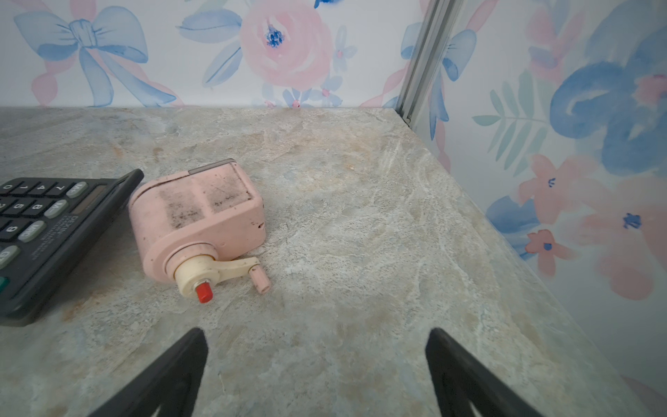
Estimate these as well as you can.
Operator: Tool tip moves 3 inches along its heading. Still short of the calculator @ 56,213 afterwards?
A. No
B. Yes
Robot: B
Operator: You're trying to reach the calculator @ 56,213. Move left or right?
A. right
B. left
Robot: B
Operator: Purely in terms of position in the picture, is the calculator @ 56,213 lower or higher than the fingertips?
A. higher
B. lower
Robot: A
